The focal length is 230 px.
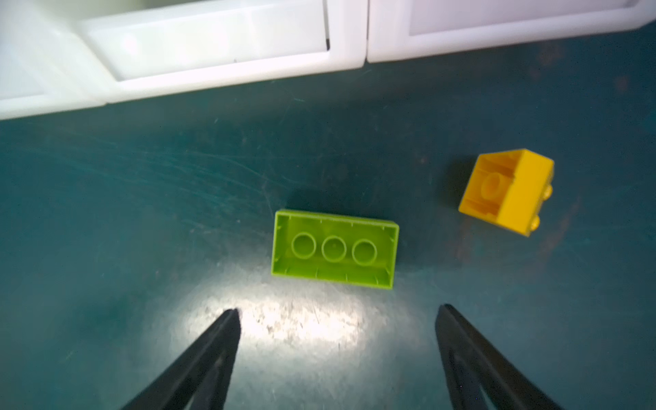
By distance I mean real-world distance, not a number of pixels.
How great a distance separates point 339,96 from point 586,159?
142 mm

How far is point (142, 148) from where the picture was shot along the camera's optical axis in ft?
0.43

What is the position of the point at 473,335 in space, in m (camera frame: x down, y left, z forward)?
(0.043, -0.049, 0.076)

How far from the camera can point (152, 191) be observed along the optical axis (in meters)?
0.13

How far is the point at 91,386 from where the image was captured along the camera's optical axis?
0.14 metres

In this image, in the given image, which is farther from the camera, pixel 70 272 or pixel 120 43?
pixel 70 272

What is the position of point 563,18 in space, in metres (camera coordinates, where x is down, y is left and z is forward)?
(-0.070, -0.099, 0.096)

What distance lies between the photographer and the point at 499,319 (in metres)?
0.13

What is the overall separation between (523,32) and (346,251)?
0.12 meters

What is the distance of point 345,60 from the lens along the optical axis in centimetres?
10.1

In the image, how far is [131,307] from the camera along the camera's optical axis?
13.7 centimetres

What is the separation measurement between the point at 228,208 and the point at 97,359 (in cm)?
11.9

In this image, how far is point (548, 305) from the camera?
133 millimetres

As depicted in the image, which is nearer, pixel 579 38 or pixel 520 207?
pixel 520 207

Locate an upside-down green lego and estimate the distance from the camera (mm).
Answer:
(336,248), 121 mm

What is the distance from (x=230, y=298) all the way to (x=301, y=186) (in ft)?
0.25

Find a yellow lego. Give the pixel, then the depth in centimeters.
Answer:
(507,191), 10.0 centimeters

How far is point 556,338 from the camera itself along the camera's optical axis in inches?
5.27
